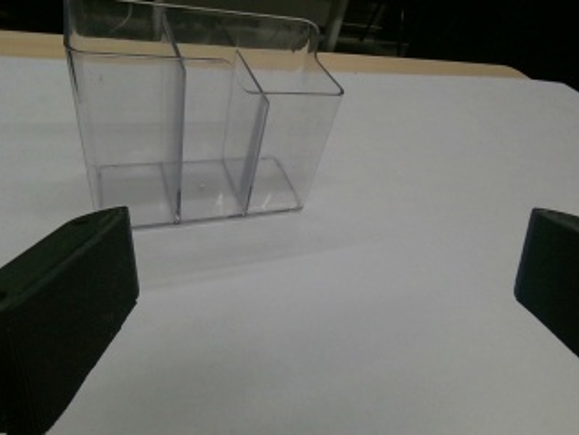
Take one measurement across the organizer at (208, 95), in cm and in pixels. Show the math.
True size ≈ 12.3 cm
Opposite edges: (78, 114), (335, 114)
Size in pixels = 335 − 78 = 257 px
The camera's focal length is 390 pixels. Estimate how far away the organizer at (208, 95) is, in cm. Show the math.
Depth = focal length × true size / size in pixels = 390 × 12.3 / 257 = 18.7 cm
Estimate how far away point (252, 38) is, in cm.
22.7
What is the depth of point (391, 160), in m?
0.34
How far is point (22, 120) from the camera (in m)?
0.27
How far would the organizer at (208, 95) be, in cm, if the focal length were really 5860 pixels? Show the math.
Depth = focal length × true size / size in pixels = 5860 × 12.3 / 257 = 280.5 cm
